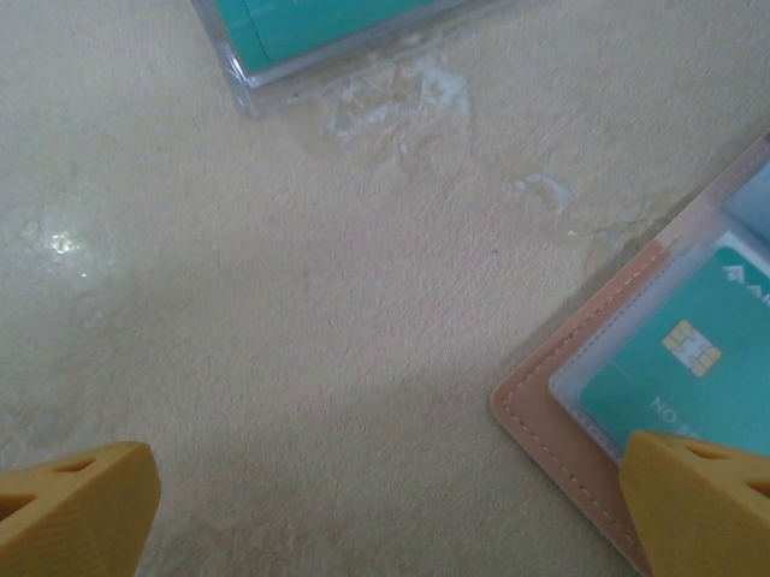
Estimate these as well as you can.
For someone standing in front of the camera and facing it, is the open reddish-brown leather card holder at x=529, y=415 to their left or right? left
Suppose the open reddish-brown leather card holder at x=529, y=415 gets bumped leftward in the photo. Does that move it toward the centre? yes
